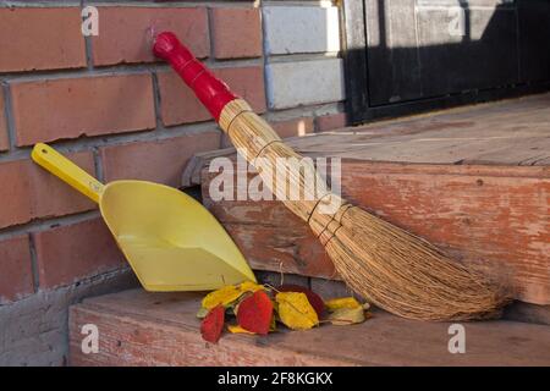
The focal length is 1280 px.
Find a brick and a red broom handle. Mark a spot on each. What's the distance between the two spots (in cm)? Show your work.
Brick: pixel (82, 106), depth ≈ 216.8 cm
Red broom handle: pixel (193, 73), depth ≈ 224.0 cm
Gap across the image ≈ 19.5 cm
Depth gap = 224.0 − 216.8 = 7.2 cm
Total distance = √(gap across the image² + depth gap²) = √(19.5² + 7.2²) = 20.8 cm
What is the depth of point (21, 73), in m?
2.081
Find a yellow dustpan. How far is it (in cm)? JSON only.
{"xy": [159, 231], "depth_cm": 222.2}
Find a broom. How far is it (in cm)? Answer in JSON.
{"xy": [348, 225], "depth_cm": 201.5}
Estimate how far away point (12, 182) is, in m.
2.070
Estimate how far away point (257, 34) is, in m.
2.507
